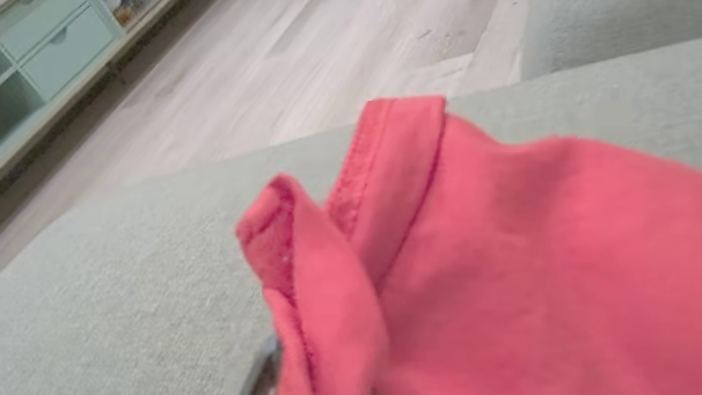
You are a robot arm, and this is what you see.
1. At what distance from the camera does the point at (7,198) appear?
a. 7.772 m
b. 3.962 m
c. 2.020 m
c
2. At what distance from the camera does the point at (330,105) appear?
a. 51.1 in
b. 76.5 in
a
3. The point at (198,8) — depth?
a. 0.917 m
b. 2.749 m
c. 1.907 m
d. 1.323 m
b
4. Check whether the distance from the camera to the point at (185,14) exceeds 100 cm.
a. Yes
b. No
a
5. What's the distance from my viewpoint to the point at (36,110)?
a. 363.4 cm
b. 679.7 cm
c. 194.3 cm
c
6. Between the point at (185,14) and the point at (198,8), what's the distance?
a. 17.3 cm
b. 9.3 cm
b
